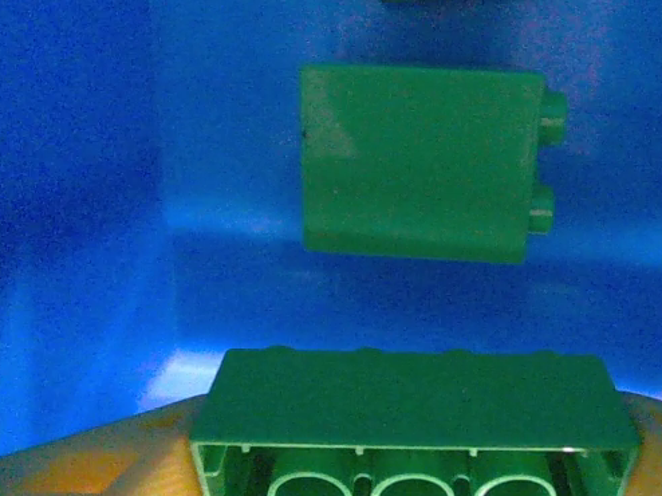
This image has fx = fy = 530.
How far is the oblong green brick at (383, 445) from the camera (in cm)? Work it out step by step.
Actual size ≈ 6.4 cm
Edge pixels: (190, 445), (639, 445)
Size in the image = 639 - 190 = 449 px
Distance from the camera = focal length × actual size / size in the image = 530 × 6.4 / 449 = 7.6 cm
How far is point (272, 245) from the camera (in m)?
0.13
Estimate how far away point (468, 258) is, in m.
0.09
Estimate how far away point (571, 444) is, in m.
0.07
